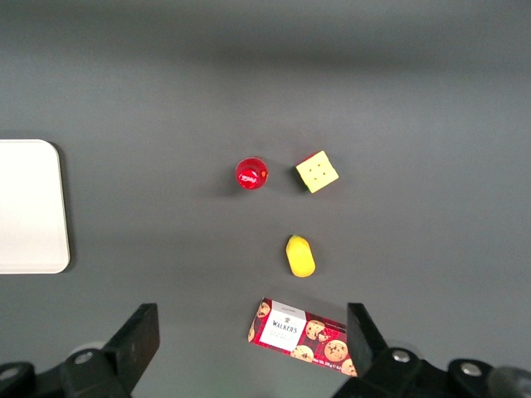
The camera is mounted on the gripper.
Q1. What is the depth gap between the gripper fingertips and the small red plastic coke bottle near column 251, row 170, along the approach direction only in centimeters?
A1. Roughly 30.6 centimetres ahead of the tips.

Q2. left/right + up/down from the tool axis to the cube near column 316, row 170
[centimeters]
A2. Shift it 9.1 centimetres right and 5.1 centimetres up.

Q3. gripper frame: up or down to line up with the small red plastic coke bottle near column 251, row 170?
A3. You'd move up.

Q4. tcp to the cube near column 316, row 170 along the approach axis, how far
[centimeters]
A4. 42.2 centimetres more.

